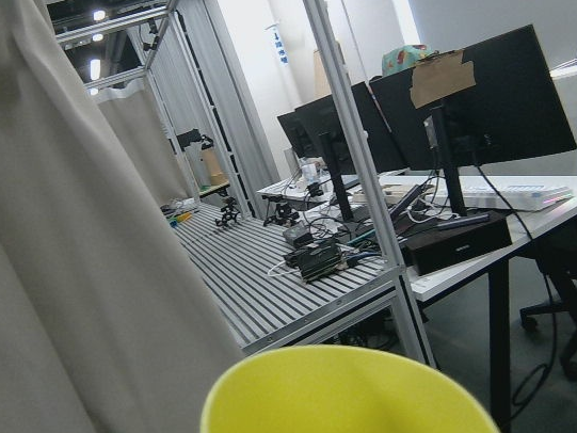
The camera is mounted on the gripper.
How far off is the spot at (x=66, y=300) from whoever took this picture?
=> 32.9 in
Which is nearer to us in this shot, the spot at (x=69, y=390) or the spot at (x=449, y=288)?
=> the spot at (x=69, y=390)
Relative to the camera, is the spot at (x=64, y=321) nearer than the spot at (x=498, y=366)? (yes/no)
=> yes
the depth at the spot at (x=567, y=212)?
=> 45.9 in
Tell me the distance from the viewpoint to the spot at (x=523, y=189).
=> 51.0 in
